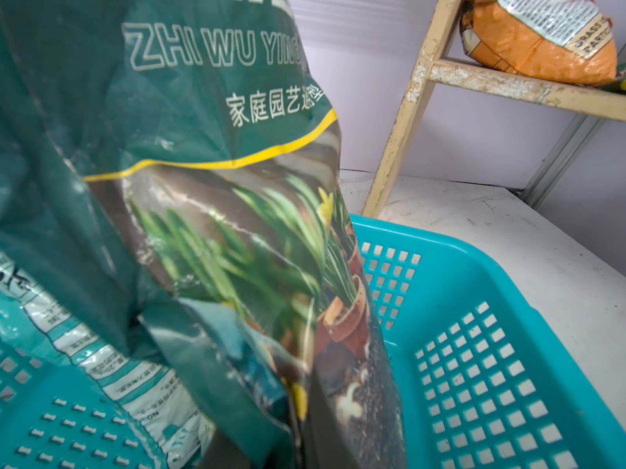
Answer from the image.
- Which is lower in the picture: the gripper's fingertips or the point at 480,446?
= the point at 480,446
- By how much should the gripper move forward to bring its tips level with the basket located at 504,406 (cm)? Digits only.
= 3.9
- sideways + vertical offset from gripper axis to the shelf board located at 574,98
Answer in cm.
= right: 21.9 / up: 8.2
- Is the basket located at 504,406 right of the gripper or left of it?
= right
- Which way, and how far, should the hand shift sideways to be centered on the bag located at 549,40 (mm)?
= right: 212
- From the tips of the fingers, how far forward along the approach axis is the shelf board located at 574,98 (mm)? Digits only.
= 152
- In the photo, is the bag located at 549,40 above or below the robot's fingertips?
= above
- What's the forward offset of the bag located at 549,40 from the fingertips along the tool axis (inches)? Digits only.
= 7.3
